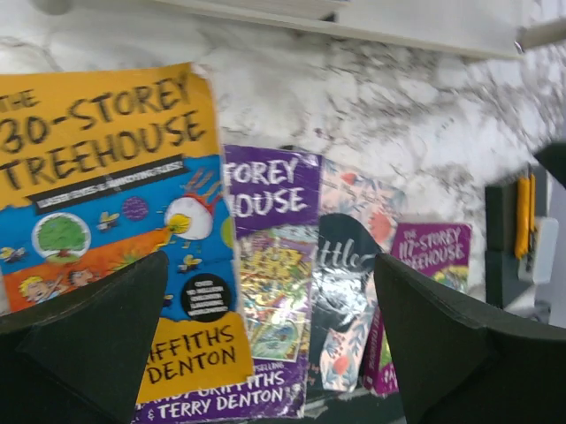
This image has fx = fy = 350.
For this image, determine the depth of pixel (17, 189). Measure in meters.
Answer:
0.184 meters.
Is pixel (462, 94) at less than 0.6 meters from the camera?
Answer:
Yes.
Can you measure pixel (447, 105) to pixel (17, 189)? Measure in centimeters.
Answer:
My estimate is 45.4 centimeters.
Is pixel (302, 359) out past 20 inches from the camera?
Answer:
No.
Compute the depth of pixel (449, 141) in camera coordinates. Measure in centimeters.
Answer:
It's roughly 45.3 centimeters from the lens.
